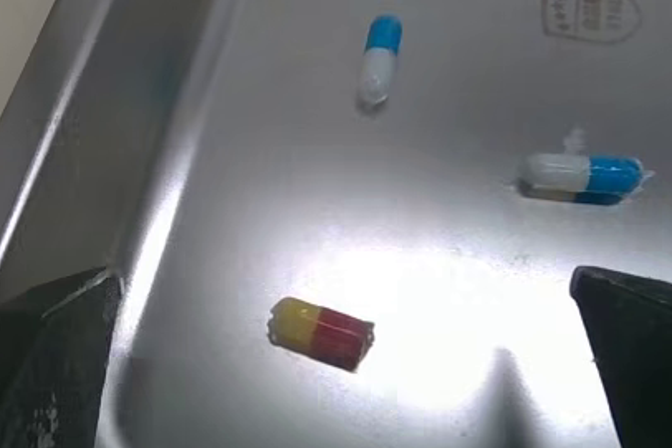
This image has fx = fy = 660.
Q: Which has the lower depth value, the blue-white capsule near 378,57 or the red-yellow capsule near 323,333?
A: The red-yellow capsule.
